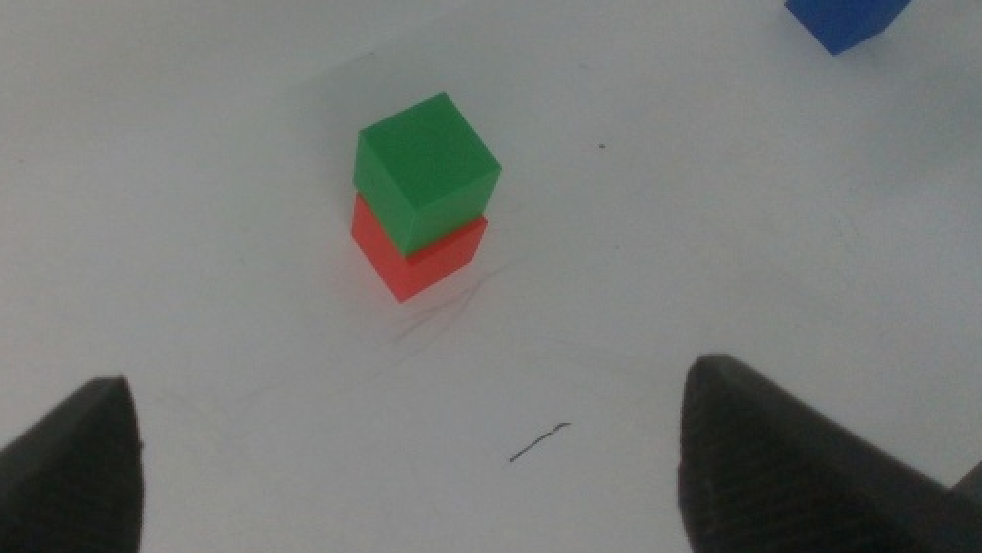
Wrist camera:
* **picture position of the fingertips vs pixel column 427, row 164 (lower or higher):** lower
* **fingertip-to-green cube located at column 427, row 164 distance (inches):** 11.7
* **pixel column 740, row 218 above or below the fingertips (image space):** above
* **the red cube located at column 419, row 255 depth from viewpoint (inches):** 17.7
